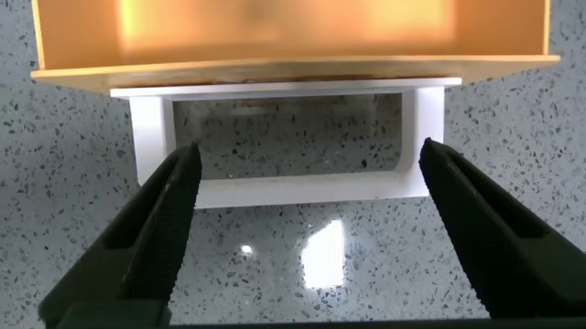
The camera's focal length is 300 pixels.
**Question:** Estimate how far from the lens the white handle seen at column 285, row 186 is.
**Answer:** Approximately 141 millimeters.

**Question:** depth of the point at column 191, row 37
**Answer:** Approximately 165 millimeters.

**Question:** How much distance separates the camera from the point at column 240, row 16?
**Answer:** Approximately 167 millimeters.

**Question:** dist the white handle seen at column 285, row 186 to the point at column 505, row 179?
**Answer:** Approximately 144 millimeters.

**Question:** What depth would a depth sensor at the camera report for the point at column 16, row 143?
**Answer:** Approximately 166 millimeters.

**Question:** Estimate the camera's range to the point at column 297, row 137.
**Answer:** Approximately 174 millimeters.

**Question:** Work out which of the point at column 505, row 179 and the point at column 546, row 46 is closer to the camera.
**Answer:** The point at column 546, row 46.

